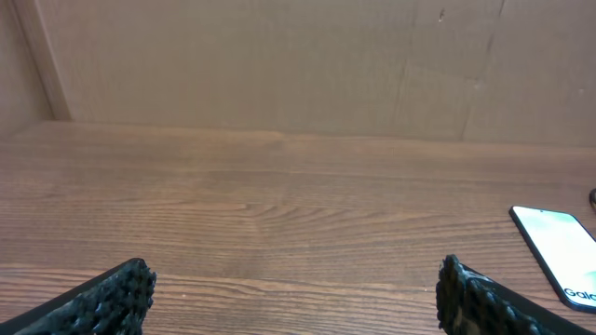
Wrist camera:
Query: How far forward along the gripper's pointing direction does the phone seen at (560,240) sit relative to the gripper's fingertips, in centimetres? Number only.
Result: 21.1
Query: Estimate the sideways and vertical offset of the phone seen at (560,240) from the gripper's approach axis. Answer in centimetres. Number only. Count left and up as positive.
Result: (-31.0, -16.2)
